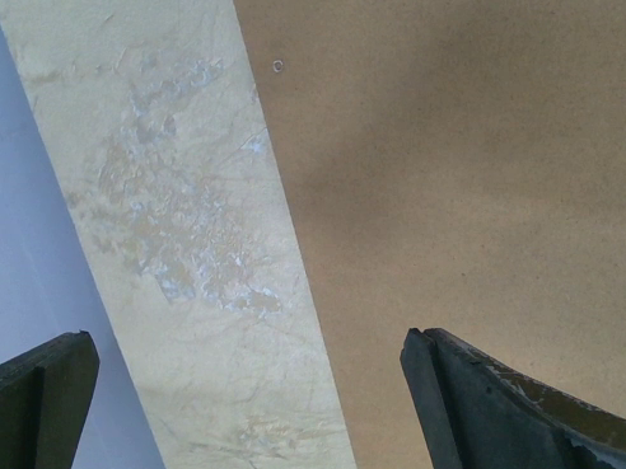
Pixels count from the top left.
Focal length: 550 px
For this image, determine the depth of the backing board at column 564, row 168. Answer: 17.7 centimeters
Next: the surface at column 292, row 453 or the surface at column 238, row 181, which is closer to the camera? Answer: The surface at column 238, row 181
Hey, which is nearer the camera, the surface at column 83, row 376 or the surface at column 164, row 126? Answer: The surface at column 83, row 376
